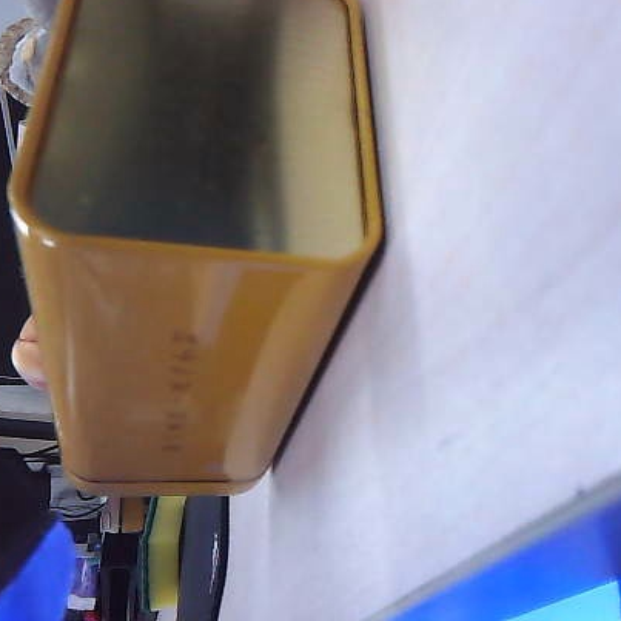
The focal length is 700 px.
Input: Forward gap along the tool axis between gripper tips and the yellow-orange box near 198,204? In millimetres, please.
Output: Looks like 41 mm.
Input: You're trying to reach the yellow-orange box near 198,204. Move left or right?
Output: Left, I think.
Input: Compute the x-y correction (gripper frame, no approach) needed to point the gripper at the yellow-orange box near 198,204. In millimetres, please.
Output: Move the gripper 27 mm to the left and 27 mm up.
